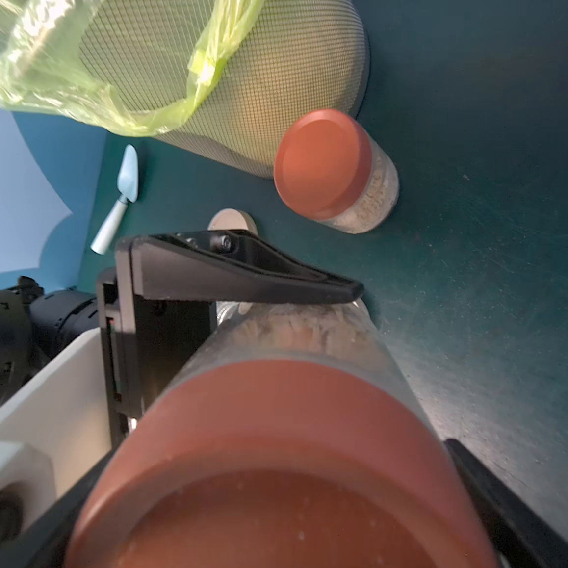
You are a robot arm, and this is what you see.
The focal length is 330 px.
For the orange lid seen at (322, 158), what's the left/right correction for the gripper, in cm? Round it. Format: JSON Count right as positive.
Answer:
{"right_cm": 3}
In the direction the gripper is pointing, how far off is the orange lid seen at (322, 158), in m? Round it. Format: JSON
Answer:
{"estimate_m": 0.21}
